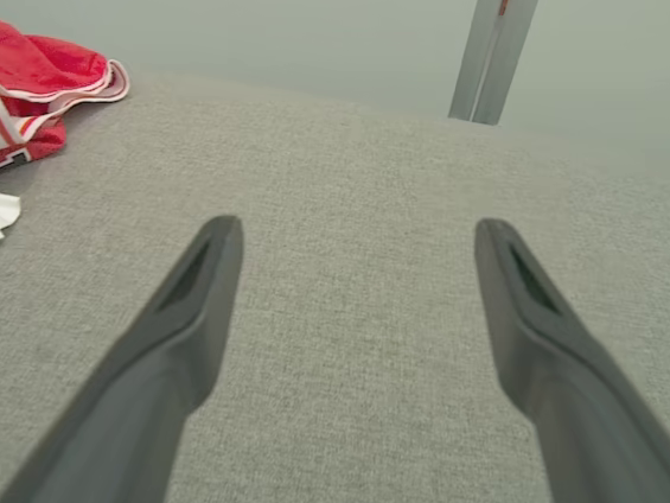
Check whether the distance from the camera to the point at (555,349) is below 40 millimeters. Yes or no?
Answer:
no
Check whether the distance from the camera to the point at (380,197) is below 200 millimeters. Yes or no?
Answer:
no
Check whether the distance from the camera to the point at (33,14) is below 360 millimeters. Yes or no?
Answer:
no
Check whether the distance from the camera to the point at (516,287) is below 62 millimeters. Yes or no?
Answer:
no
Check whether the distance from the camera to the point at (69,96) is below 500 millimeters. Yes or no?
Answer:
yes
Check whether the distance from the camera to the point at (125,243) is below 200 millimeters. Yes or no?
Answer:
no
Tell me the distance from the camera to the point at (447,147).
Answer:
I'd say 428 millimeters.
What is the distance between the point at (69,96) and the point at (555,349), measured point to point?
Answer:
I get 396 millimeters.
